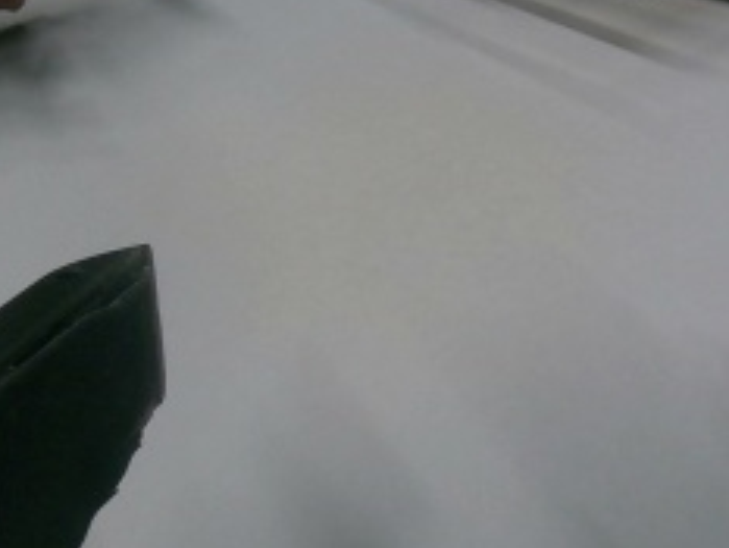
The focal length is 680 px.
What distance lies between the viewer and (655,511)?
13.4cm

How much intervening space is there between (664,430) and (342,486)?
0.072 m

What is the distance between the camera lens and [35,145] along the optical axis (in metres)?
0.301

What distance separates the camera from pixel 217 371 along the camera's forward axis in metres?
0.186

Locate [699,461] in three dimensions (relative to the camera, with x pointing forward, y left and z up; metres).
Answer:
(0.139, -0.070, -0.039)

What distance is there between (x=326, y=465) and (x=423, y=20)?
232mm

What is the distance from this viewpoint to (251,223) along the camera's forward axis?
23.0cm

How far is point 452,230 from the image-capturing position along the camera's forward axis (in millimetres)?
207

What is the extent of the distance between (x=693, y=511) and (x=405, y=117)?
0.566 feet

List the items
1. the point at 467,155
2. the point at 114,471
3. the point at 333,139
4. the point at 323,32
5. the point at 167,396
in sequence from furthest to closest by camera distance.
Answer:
the point at 323,32 → the point at 333,139 → the point at 467,155 → the point at 167,396 → the point at 114,471

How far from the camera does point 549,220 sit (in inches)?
7.90

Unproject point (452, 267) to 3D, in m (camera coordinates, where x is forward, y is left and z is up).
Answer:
(0.195, -0.026, 0.002)

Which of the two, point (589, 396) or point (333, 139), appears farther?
point (333, 139)

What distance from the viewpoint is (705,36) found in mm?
259

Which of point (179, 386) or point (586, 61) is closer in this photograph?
point (179, 386)

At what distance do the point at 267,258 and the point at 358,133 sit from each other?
70 millimetres

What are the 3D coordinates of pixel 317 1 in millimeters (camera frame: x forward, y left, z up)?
(359, 25, 146)

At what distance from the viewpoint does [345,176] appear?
238 mm

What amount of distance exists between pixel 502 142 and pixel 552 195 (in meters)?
0.035

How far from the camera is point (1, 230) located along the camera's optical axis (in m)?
0.258

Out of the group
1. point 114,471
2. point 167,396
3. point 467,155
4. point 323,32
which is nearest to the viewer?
point 114,471

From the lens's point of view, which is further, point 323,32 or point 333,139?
point 323,32

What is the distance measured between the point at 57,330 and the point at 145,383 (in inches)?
0.68
